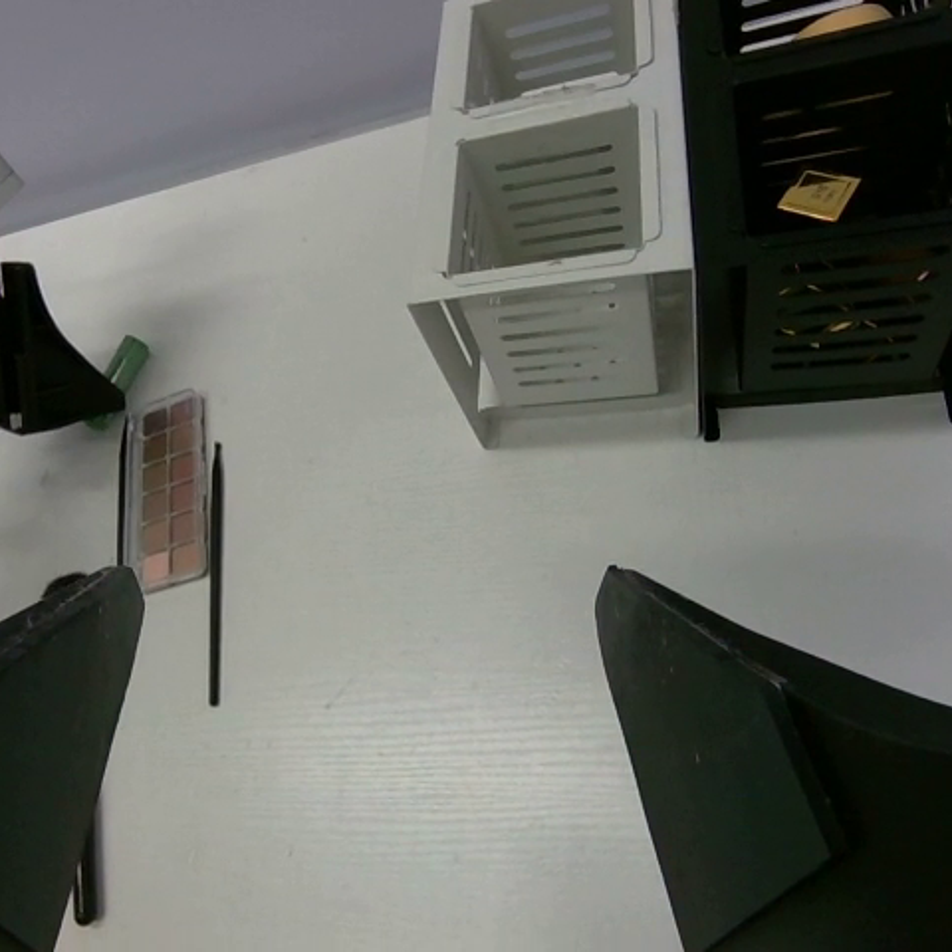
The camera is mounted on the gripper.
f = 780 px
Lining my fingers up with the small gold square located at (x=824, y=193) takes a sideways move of 0.175 m to the right.
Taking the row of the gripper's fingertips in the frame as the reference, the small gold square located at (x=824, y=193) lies above it.
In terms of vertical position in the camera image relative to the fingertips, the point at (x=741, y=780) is further down.
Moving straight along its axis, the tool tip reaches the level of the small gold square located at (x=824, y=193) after 0.195 m.
